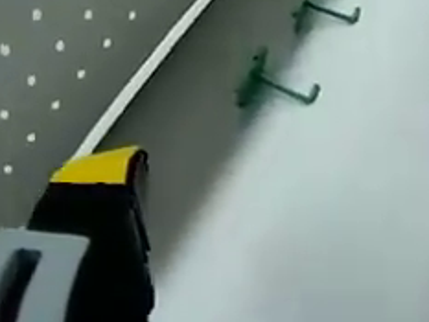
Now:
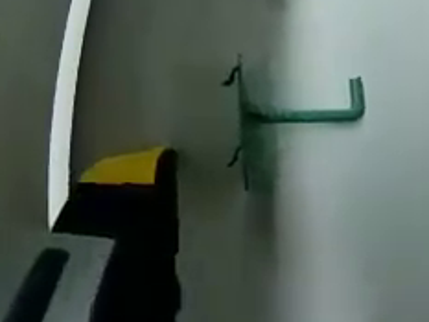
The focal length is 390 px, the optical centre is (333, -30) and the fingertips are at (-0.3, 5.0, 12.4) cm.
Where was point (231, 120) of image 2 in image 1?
[248, 77]
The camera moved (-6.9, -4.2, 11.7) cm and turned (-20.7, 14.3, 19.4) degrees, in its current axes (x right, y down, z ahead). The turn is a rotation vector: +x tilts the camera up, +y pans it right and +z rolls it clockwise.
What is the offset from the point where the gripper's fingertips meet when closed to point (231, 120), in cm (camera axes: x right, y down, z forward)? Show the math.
Match in image 1: (248, 77)
Lens distortion: noticeable, but triangulation still works here
Corrected for the turn = (248, 77) rotated by (20.7, -14.3, -19.4) degrees = (165, -22)
Parallax in y = -22 − 120 = -142 px
Pixels from centre = -22 − (-30) = 8 px
Depth = (focal length × move down − pixels from centre × move ahead) / parallax = (390 × (-4.2) − 8 × 11.7) / (-142) = (-1638 − 93.6) / (-142) = -1731.6 / (-142) = 12.2 cm
Right of the camera ≈ -3.5 cm
Down from the camera ≈ 5.1 cm
Offset = (right, down, depth) − fingertips = (-3.5, 5.1, 12.2) − (-0.3, 5.0, 12.4) = (-3.2, 0.1, -0.2) cm
Between the fingers? maybe
